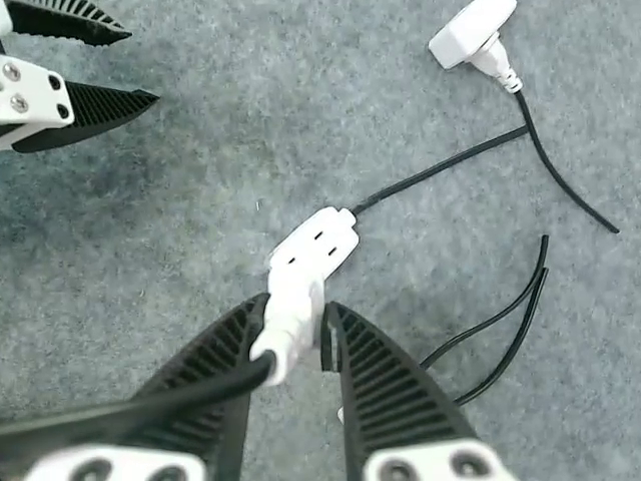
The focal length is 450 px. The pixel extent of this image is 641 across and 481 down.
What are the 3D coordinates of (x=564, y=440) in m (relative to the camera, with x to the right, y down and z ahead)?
(0.161, 0.137, 0.311)

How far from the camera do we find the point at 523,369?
0.992 feet

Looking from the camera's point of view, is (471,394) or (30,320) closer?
(30,320)

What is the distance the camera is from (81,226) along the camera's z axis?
237 mm

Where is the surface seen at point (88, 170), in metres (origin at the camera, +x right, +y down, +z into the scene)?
(-0.127, -0.037, 0.237)

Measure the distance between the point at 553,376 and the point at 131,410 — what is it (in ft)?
0.991

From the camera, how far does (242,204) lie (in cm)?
25.6

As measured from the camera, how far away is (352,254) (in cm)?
27.2

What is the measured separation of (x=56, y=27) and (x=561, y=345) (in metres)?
0.336

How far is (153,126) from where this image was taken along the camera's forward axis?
245mm

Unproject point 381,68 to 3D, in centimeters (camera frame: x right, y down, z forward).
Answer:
(3.1, -10.5, 27.6)

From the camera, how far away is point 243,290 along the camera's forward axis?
25.7cm

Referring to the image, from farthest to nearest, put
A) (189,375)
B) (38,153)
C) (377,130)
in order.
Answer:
(377,130)
(38,153)
(189,375)

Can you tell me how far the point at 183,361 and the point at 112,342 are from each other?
6.66 inches

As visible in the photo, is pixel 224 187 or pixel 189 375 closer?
pixel 189 375

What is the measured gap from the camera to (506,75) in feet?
0.909

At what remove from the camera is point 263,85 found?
0.259 metres

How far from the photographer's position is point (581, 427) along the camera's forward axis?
12.38 inches

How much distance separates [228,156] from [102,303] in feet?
0.339

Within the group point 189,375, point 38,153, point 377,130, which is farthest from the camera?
point 377,130

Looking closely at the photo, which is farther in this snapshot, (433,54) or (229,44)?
(433,54)

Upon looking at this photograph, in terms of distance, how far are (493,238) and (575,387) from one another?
12.1 cm

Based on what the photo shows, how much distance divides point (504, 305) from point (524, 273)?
26 mm
